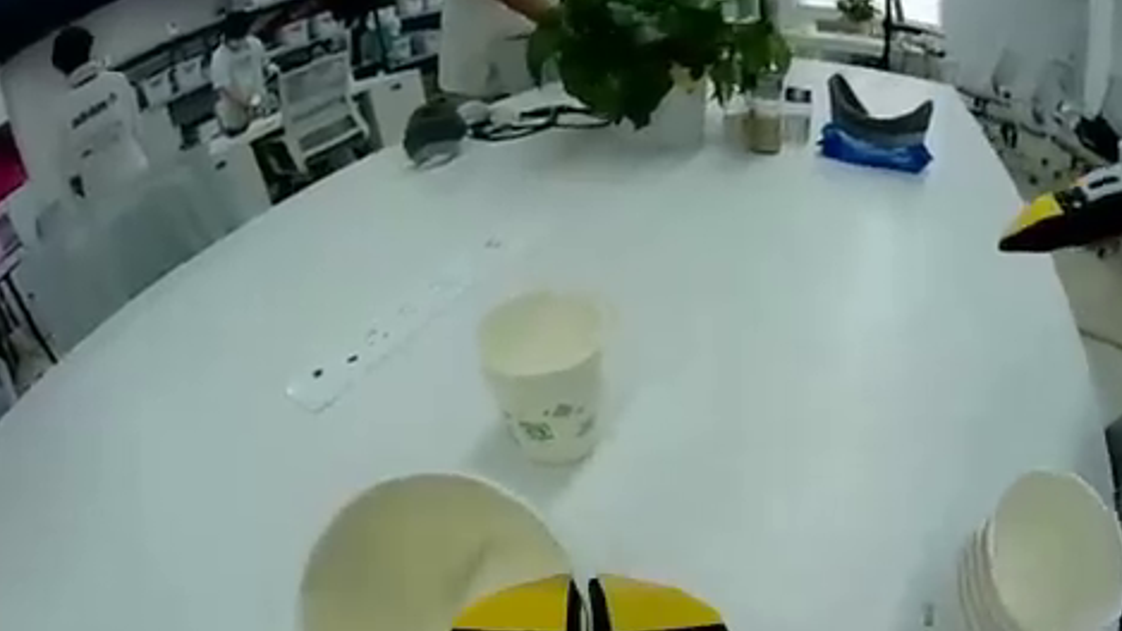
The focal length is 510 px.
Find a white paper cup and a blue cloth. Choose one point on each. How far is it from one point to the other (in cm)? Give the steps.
White paper cup: pixel (544, 338), depth ≈ 26.4 cm
Blue cloth: pixel (840, 146), depth ≈ 64.4 cm
Difference in the image plane ≈ 49.9 cm
Depth difference = 64.4 − 26.4 = 38.0 cm
Straight-line distance = √(difference in the image plane² + depth difference²) = √(49.9² + 38.0²) = 62.7 cm
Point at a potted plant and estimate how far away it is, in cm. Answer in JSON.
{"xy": [632, 51], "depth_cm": 58.2}
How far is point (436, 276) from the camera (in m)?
0.503
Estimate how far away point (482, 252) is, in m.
0.531
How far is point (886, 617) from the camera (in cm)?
18.8
